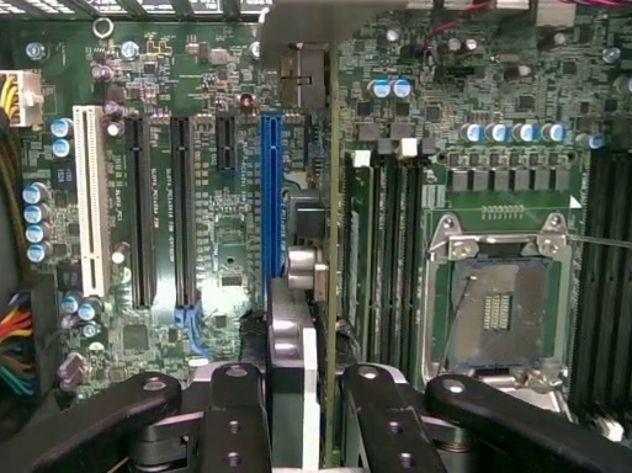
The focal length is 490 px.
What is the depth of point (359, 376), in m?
0.11
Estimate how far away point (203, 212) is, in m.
0.23
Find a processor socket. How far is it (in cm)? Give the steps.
Position in the image: (494, 306)
Opposite edges: (422, 298), (567, 296)
Span in pixels = sqrt((567 - 422)^2 + (298 - 296)^2) = 145 px
Physical span: about 7.7 cm
Distance = focal length * physical span / span in pixels = 490 * 7.7 / 145 = 26.0 cm
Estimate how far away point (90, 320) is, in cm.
23.4
